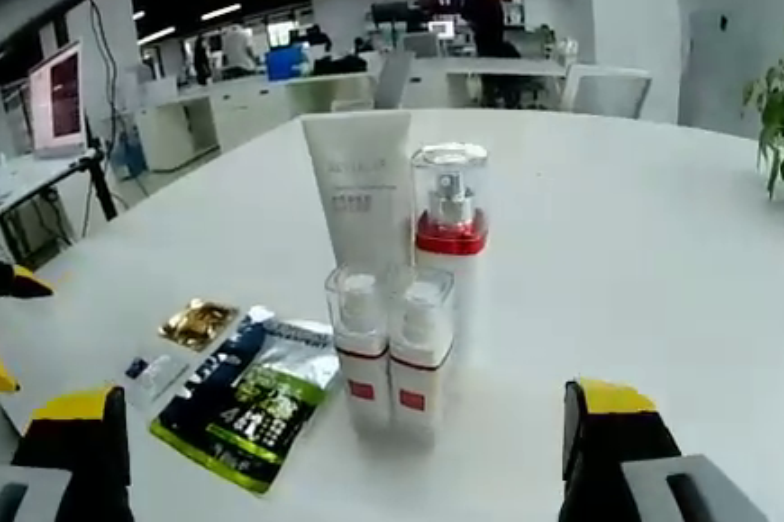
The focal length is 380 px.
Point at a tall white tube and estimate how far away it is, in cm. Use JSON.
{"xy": [359, 195], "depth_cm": 20.8}
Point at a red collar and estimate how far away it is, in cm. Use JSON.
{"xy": [451, 242], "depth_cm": 19.0}
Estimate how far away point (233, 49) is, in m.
3.890
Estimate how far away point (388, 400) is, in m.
0.201
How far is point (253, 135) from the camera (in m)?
2.906
